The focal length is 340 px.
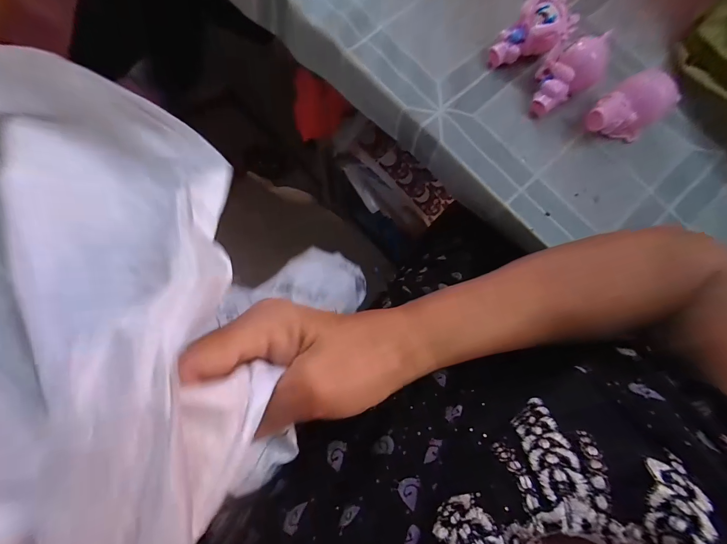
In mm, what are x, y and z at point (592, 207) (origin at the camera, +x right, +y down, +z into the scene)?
(260, -73, 380)

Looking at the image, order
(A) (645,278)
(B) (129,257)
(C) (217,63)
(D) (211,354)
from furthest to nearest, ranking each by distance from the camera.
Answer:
(C) (217,63) > (B) (129,257) > (A) (645,278) > (D) (211,354)

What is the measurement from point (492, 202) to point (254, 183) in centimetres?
84.4

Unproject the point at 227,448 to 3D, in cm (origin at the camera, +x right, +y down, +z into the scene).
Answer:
(-4.7, 6.1, 11.5)

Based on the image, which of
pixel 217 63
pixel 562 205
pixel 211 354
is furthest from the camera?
pixel 217 63

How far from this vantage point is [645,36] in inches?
16.28

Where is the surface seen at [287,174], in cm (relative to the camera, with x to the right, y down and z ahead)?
(-24.3, -31.1, 106.5)

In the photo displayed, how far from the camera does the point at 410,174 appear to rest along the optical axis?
789 millimetres

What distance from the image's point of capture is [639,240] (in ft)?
0.635

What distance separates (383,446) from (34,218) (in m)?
0.234

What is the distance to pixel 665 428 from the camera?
0.486 ft

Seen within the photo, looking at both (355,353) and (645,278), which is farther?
(645,278)

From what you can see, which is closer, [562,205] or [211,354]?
[211,354]

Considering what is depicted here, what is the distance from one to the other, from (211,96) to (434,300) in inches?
39.90

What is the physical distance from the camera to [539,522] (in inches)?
4.94

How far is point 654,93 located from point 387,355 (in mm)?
422

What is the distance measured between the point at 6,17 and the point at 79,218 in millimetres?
498

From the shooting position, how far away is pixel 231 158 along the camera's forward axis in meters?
1.023

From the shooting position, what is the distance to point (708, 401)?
0.535ft

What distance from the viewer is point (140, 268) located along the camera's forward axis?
0.702 ft

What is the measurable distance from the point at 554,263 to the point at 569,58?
0.301m

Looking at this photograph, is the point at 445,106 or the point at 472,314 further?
the point at 445,106

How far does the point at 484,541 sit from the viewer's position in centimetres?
11.9
